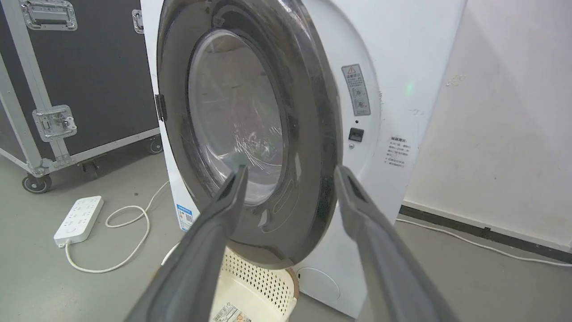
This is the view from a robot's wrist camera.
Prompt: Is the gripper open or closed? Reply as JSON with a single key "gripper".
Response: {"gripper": "open"}

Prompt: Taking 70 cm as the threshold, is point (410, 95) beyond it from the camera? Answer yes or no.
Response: No

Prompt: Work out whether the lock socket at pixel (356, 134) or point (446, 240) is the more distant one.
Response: Point (446, 240)

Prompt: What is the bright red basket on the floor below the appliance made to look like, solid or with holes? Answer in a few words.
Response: It's cream, not red, with holes

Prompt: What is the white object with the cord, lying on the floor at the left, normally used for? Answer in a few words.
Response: Powering several electrical devices

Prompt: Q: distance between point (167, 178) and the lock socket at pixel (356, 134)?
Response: About 104.2 cm

